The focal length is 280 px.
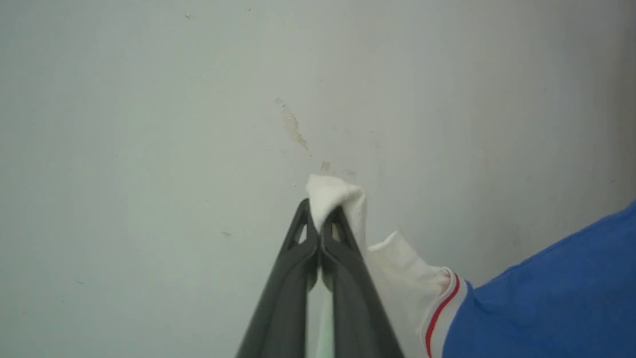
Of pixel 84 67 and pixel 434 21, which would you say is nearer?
pixel 84 67

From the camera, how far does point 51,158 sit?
1.108 ft

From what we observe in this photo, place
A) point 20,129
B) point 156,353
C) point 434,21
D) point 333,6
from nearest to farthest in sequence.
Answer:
1. point 20,129
2. point 156,353
3. point 333,6
4. point 434,21

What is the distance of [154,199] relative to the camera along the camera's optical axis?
1.219ft

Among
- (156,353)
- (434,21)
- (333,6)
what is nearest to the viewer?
(156,353)

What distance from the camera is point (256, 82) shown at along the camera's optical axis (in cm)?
40.0

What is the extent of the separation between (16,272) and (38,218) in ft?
0.23

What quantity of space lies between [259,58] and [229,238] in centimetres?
25.6

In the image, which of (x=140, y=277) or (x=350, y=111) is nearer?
(x=140, y=277)

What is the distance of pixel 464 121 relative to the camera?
489 millimetres

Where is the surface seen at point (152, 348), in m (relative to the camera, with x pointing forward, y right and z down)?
(0.383, -0.217, 0.223)

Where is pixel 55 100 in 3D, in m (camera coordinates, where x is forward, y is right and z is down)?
(0.334, -0.314, -0.094)

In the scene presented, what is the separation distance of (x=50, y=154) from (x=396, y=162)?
1.529ft

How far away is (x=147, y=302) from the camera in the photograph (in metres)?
0.38

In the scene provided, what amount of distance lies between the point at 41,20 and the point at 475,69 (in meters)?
0.64

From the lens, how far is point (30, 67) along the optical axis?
0.32 meters

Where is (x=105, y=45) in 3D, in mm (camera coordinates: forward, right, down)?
(345, -265, -167)

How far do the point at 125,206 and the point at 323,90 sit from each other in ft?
1.01

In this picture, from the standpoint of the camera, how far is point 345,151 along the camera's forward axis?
1.443ft

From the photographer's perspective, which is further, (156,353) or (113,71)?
(156,353)

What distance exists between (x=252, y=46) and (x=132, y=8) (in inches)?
6.05

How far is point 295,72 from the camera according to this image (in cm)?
41.4

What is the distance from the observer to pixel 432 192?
0.49 m
